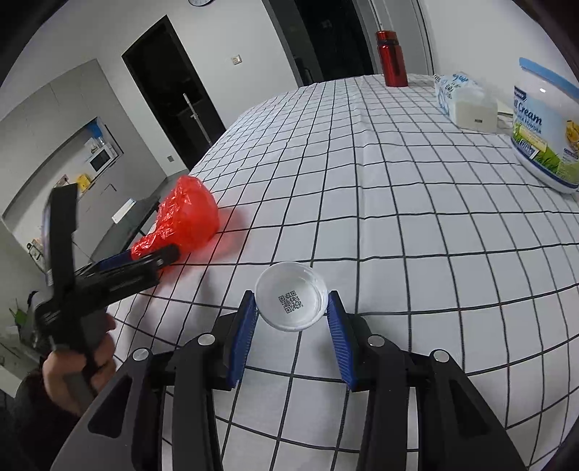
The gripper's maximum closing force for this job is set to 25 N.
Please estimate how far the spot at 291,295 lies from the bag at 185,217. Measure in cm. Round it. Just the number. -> 15
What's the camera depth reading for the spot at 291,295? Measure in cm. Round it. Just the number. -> 12
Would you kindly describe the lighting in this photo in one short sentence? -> The scene is brightly lit, with a pale, slightly washed-out tabletop.
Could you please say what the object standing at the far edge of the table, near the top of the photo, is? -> A red bottle or flask
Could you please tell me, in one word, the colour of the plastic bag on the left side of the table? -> Red
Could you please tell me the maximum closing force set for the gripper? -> 25 N
